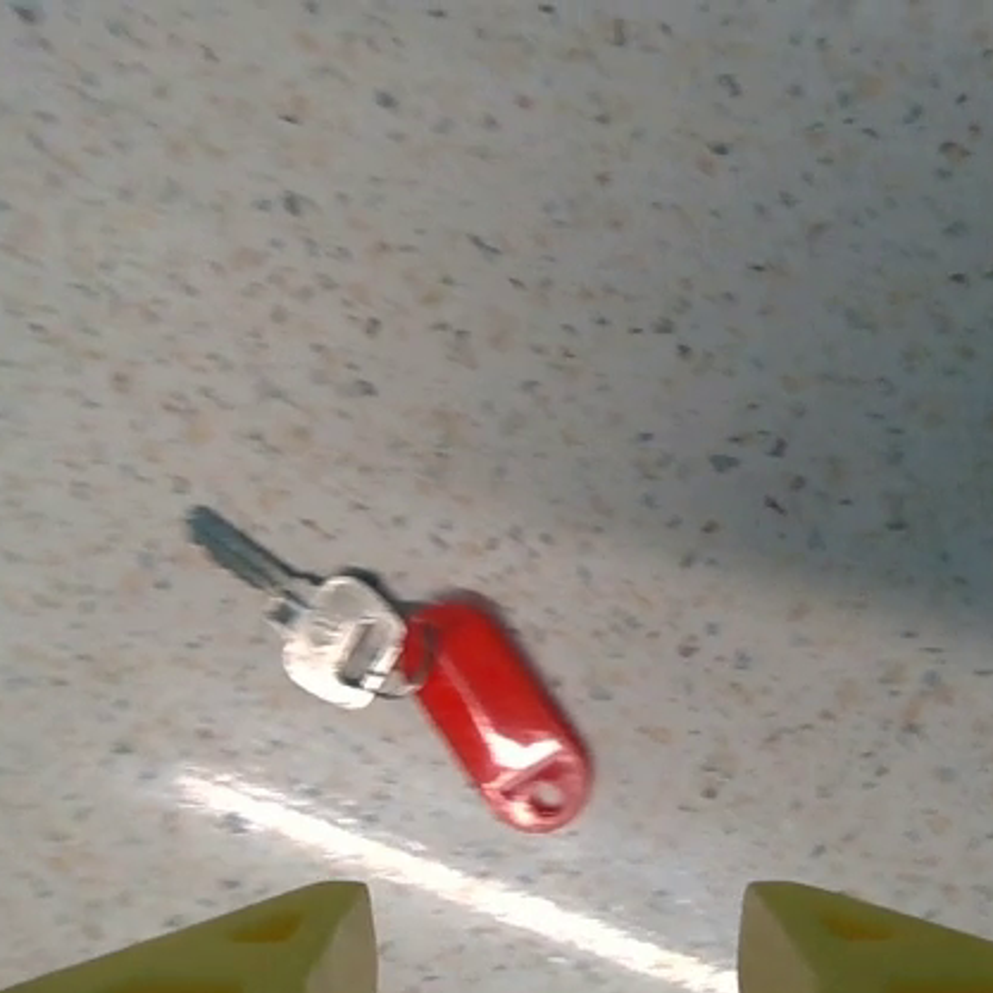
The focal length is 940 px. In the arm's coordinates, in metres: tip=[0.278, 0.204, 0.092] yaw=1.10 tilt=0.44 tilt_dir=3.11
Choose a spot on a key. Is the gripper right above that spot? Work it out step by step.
Key: pixel (344, 639)
Going straight down, the gripper lands at: (642, 735)
Offset right in the picture ≈ -0.061 m
Offset up in the picture ≈ 0.017 m
Picture right, in the arm's axes = (cos(yaw), sin(yaw)) = (cos(1.10), sin(1.10)) = (0.454, 0.891)
Picture up, in the arm's axes = (-sin(yaw), cos(yaw)) = (-0.891, 0.454)
Move = offset right × picture right + offset up × picture up = -0.061 × (0.454, 0.891) + 0.017 × (-0.891, 0.454) = (-0.043, -0.047) m
Goal = tip + move = (0.278, 0.204) + (-0.043, -0.047) = (0.235, 0.157) m
Distance to move = √((-0.043)² + (-0.047)²) = 0.064 m
Lined up (within 0.02 m)? 0.064 ≥ 0.02, so no
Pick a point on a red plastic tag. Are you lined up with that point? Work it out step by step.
Red plastic tag: pixel (503, 715)
Going straight down, the gripper lands at: (642, 735)
Offset right in the picture ≈ -0.026 m
Offset up in the picture ≈ 0.003 m
Picture right, in the arm's axes = (cos(yaw), sin(yaw)) = (cos(1.10), sin(1.10)) = (0.454, 0.891)
Picture up, in the arm's axes = (-sin(yaw), cos(yaw)) = (-0.891, 0.454)
Move = offset right × picture right + offset up × picture up = -0.026 × (0.454, 0.891) + 0.003 × (-0.891, 0.454) = (-0.014, -0.022) m
Goal = tip + move = (0.278, 0.204) + (-0.014, -0.022) = (0.264, 0.182) m
Distance to move = √((-0.014)² + (-0.022)²) = 0.026 m
Lined up (within 0.02 m)? 0.026 ≥ 0.02, so no
